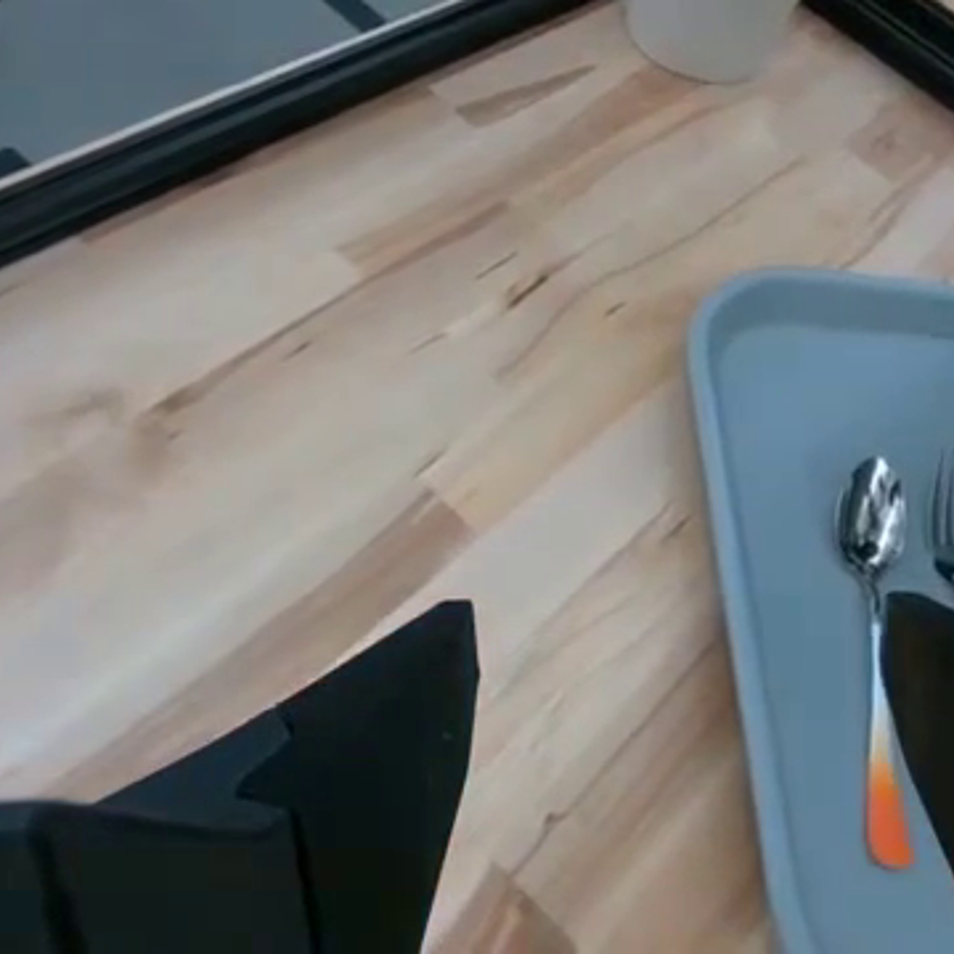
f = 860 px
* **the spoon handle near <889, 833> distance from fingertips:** 27.0 cm.
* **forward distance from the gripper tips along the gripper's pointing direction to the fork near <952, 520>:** 29.1 cm.
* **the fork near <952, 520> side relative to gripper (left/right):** Right.
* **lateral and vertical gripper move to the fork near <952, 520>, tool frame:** Right by 16.1 cm, then down by 10.3 cm.
